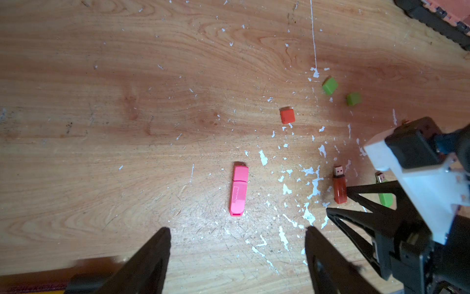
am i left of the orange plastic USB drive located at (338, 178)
yes
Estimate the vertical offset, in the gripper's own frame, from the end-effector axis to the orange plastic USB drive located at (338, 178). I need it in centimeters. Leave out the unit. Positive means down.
7.0
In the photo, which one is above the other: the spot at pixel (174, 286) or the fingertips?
the fingertips
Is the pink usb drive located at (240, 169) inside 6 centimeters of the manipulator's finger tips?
no
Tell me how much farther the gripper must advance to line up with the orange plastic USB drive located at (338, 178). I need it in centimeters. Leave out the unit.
13.7
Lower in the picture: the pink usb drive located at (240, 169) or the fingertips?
the fingertips
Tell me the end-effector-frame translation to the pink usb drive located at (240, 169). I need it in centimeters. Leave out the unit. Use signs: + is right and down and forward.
(0.4, 3.3, 10.6)
